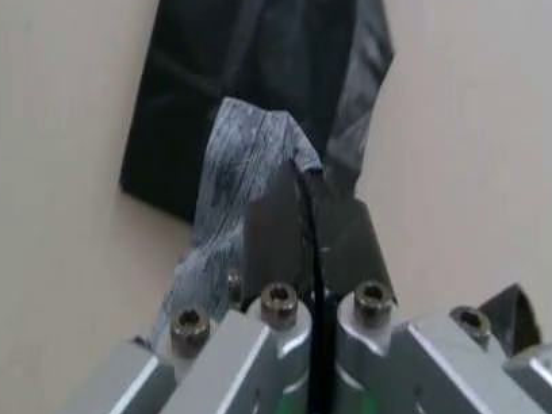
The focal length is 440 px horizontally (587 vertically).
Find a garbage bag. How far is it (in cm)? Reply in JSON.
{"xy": [271, 20], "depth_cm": 48.9}
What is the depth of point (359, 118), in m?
0.545
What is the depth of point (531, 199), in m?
0.699
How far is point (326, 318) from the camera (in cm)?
9.4
